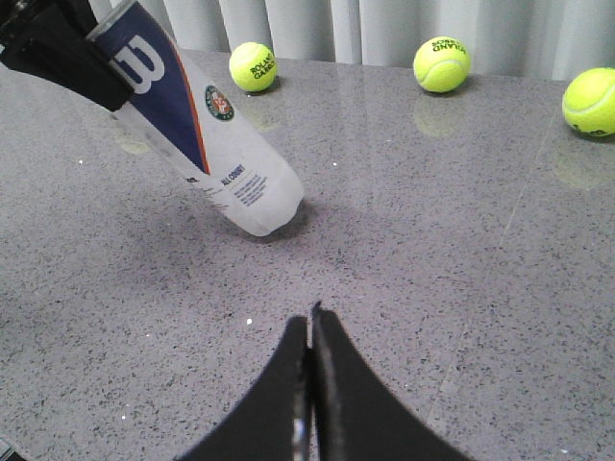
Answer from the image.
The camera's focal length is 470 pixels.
1. Point column 299, row 135 or point column 196, row 433, farther from camera? Tell me briefly.
Point column 299, row 135 is further away.
2. distance camera point column 301, row 385
(Unit: centimeters) Roughly is fine. Tell me briefly.
It's roughly 8 cm from the lens.
3. whether point column 66, row 140 is farther from the viewer than point column 222, row 379
Yes or no?
Yes.
4. Which sits in front relative to the camera, point column 16, row 164 or point column 439, row 181? Tell me briefly.
Point column 439, row 181 is closest.
5. How far does point column 16, row 164 sit from point column 66, row 140? (Unit: centimeters) Roughly is fine. Tell me briefly.
I get 7 cm.
